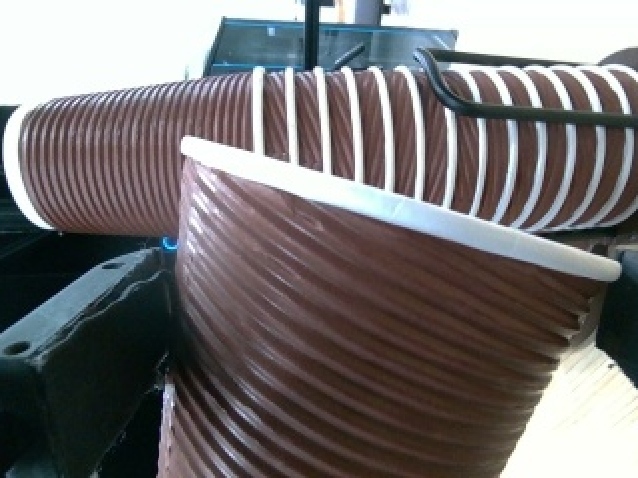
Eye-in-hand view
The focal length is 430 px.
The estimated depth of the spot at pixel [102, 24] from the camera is 2699 mm.
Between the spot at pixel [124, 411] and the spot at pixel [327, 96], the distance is 151 mm.
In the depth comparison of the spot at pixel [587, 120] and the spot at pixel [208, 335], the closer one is the spot at pixel [208, 335].
